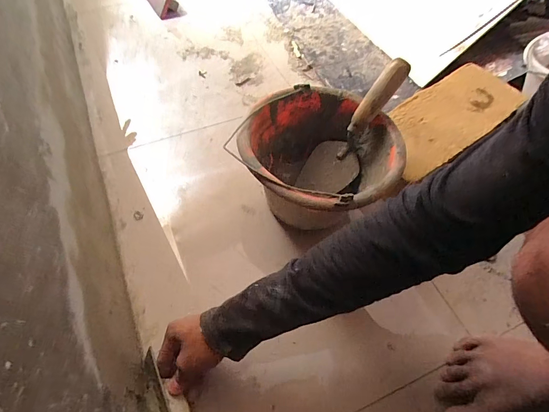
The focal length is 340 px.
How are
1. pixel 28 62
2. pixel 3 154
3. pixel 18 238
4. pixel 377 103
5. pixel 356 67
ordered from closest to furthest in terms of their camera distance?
1. pixel 18 238
2. pixel 3 154
3. pixel 28 62
4. pixel 377 103
5. pixel 356 67

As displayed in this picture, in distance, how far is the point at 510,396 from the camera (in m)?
0.46

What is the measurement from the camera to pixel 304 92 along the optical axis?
564 mm

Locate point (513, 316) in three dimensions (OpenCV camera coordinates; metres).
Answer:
(0.374, 0.174, 0.553)

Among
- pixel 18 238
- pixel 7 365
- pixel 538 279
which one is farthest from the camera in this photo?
pixel 18 238

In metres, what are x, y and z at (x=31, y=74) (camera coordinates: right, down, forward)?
(-0.312, -0.169, 0.416)

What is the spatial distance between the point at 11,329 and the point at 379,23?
1247 mm

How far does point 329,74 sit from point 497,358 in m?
0.65

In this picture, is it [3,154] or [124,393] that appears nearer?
[3,154]

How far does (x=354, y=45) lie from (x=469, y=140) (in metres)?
0.42

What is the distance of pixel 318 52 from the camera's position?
86.9 cm

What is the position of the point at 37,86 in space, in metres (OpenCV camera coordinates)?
(-0.307, -0.154, 0.422)

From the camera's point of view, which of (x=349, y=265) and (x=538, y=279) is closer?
(x=538, y=279)

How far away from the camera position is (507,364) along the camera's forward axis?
1.581ft

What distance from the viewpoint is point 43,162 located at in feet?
1.17

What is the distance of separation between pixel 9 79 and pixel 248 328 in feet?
1.24

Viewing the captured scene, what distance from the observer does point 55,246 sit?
316 millimetres

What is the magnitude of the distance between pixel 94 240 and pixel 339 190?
398mm

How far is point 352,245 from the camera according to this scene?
0.38m

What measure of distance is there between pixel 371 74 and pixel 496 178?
2.046ft

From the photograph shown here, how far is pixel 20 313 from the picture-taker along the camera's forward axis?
21.6 centimetres

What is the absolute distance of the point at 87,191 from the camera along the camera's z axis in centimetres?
49.8

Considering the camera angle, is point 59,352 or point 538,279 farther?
point 59,352
